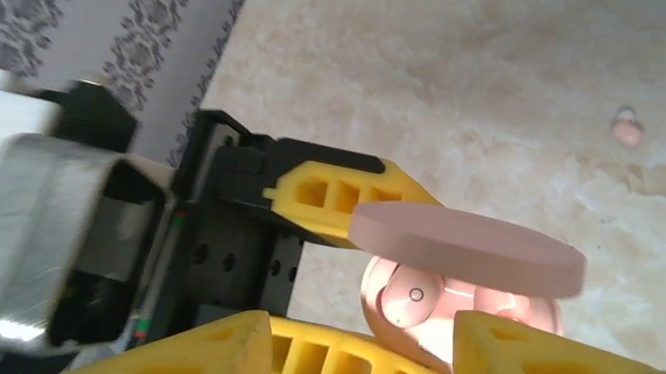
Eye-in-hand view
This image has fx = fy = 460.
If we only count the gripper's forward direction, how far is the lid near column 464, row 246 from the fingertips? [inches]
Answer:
0.5 inches
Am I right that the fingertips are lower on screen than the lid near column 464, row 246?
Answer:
yes
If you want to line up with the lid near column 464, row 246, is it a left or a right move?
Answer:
right
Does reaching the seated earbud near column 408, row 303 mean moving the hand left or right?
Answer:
right
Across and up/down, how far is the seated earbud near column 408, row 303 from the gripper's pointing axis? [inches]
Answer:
0.5 inches right, 0.8 inches down
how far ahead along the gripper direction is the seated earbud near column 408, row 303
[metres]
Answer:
0.031 metres
